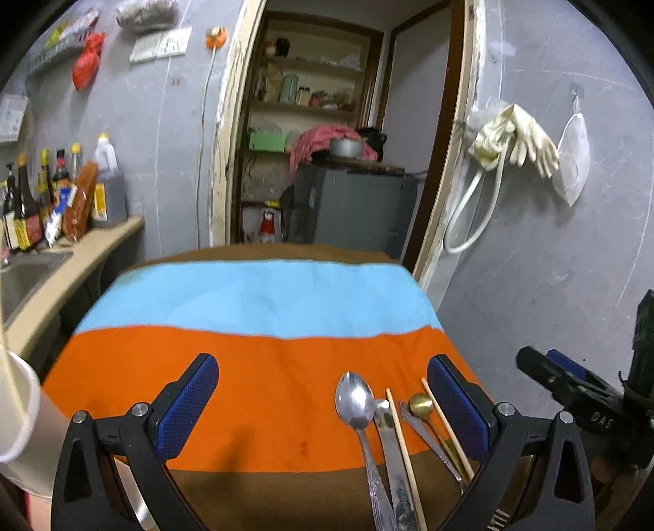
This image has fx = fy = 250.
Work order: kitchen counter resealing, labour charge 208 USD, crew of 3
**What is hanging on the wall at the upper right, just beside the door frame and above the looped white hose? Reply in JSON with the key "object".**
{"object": "pale rubber gloves"}

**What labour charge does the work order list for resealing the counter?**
208 USD

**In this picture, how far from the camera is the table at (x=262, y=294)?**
32.6cm

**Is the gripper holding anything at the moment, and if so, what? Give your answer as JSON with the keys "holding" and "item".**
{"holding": false, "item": null}

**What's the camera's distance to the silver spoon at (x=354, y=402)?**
20.7cm

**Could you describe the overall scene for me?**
A table covered with a blue, orange and brown striped cloth stands in a kitchen area with grey walls, and some cutlery and chopsticks lie at its near edge. Bottles crowd a counter by a sink on the left, while a doorway behind shows shelves and a grey cabinet with a pink cloth and a pot on top. Black gripper jaws with blue pads reach in from the bottom of the view.

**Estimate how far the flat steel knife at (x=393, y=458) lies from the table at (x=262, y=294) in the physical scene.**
24.8cm

